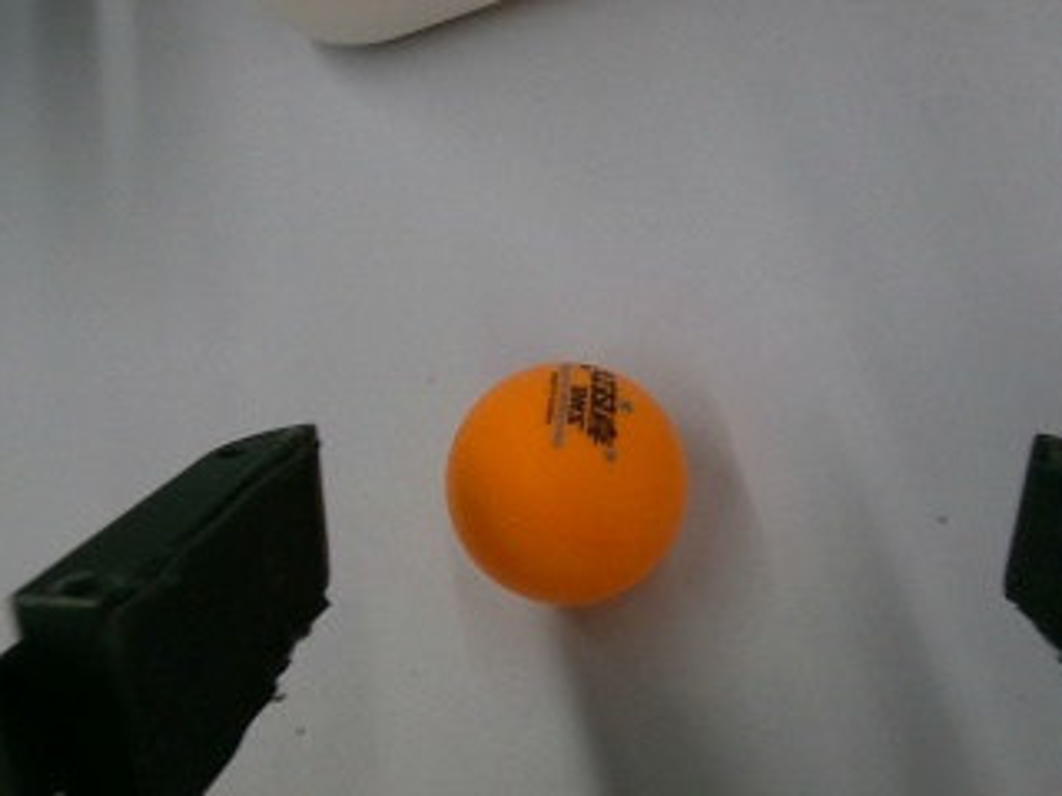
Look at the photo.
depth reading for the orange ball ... 10.6 centimeters
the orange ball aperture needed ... 3.8 centimeters
